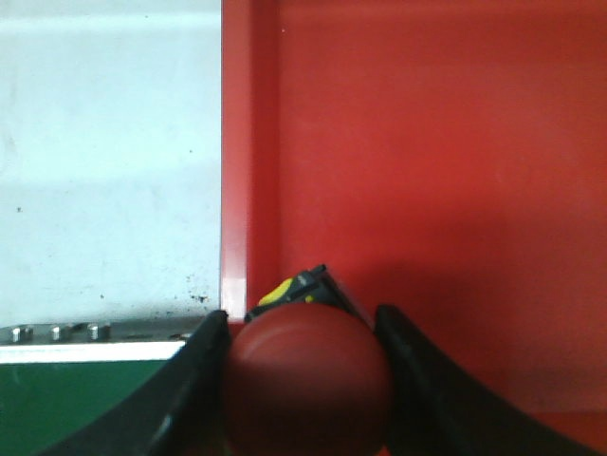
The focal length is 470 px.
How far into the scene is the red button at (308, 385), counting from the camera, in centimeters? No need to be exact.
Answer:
9 centimeters
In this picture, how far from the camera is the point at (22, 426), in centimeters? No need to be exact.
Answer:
15 centimeters
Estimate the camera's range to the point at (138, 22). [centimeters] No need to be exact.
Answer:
25 centimeters
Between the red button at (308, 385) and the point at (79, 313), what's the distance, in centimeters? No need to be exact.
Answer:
18 centimeters
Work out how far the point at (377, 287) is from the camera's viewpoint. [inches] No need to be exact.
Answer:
9 inches
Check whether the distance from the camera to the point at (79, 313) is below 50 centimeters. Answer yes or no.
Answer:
yes
